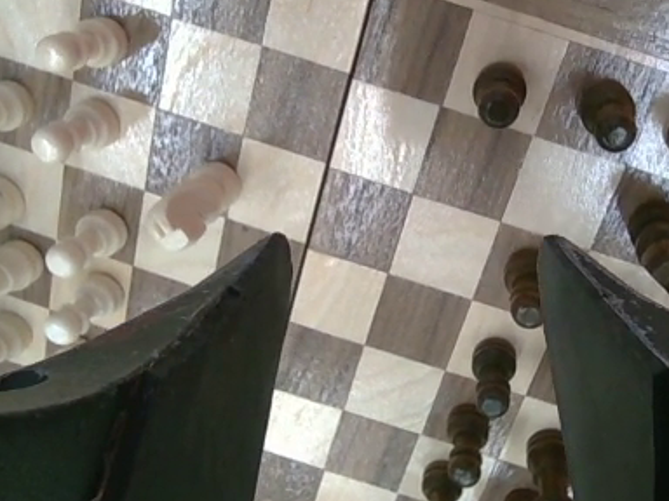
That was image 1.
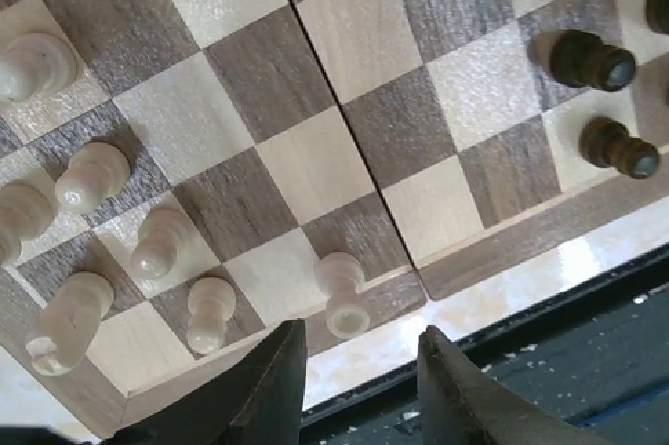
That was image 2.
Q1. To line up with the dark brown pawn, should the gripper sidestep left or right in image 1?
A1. right

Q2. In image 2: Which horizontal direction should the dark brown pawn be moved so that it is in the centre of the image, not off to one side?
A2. left

